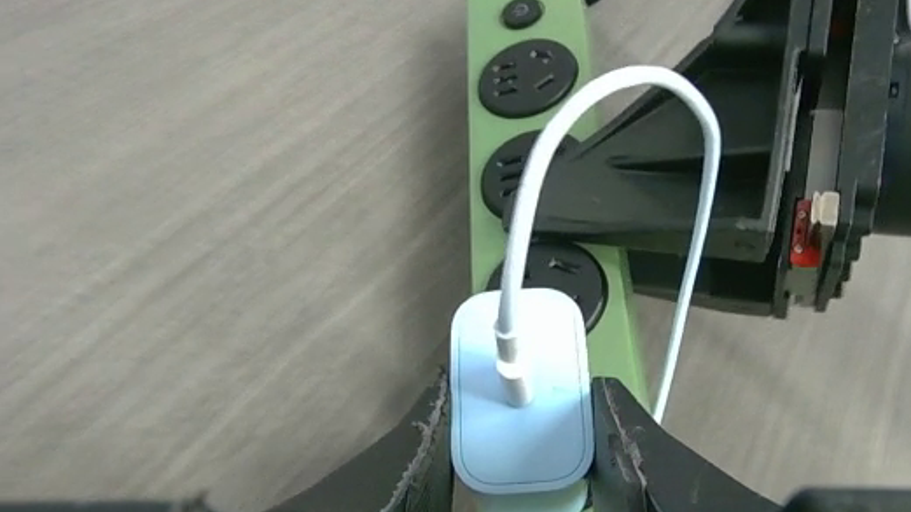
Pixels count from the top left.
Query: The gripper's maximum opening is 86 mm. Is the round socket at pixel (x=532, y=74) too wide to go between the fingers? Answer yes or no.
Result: No
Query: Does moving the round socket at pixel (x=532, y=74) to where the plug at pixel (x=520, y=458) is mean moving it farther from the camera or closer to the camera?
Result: Closer
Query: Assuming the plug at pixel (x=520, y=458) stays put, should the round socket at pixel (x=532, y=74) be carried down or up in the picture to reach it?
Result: Down
